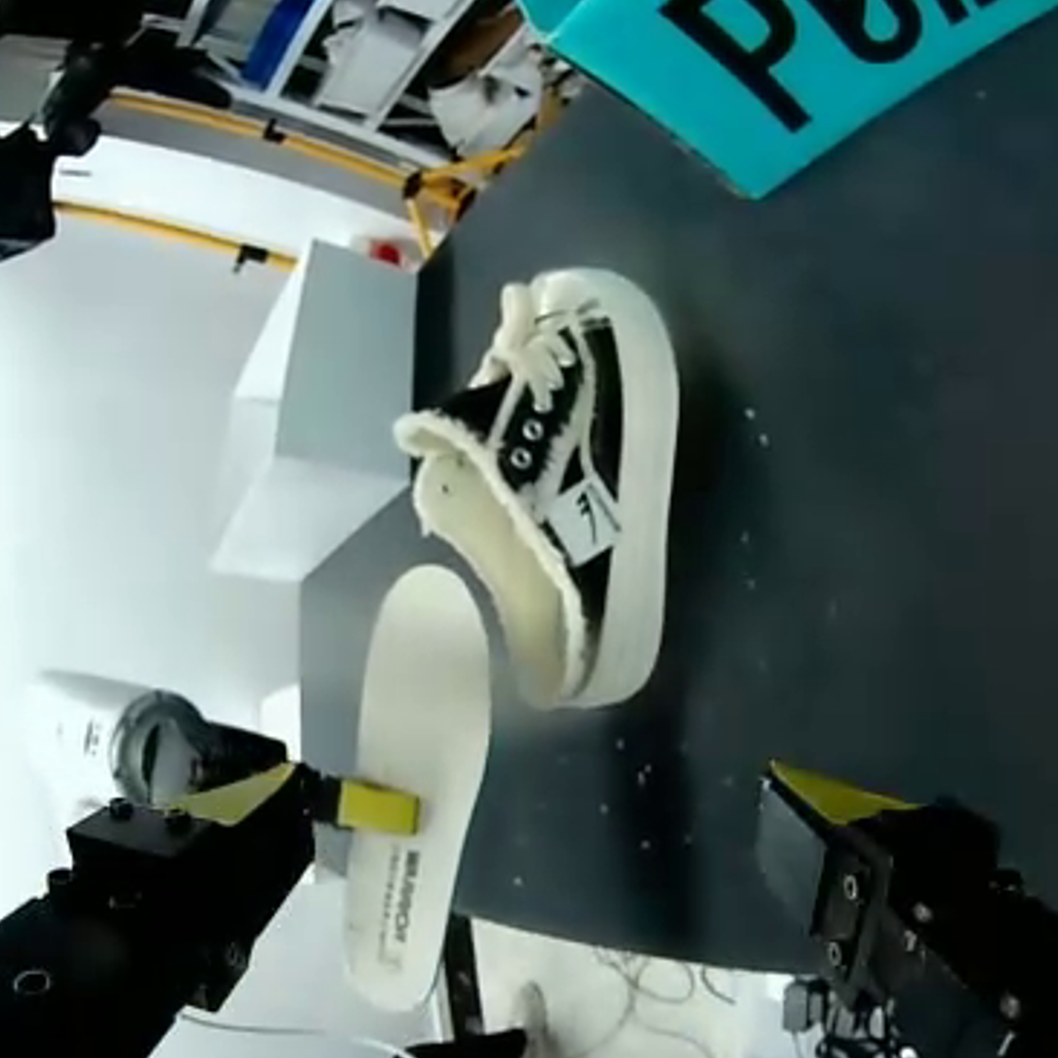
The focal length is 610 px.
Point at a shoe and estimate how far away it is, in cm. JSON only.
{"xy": [544, 458], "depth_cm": 28.8}
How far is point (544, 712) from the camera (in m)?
0.379
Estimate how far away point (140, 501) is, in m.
1.434
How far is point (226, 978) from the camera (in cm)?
7.4
